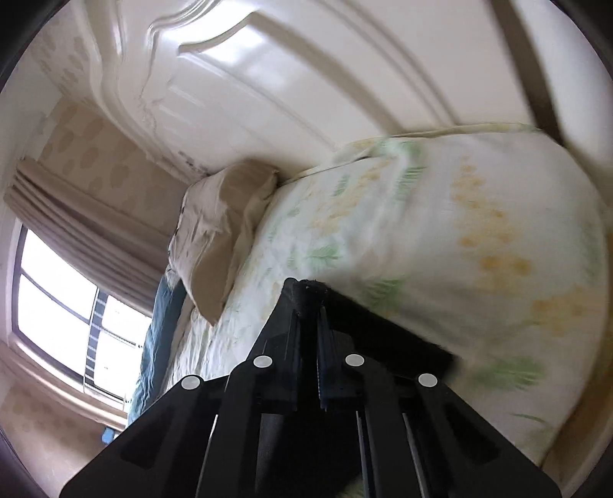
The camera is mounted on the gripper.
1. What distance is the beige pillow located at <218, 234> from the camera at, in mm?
472 mm
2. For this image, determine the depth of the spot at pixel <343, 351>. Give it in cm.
8.4 cm
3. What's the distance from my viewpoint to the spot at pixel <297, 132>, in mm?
316 mm
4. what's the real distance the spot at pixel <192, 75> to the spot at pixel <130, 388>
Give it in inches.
97.4 in
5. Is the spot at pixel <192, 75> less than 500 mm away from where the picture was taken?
Yes
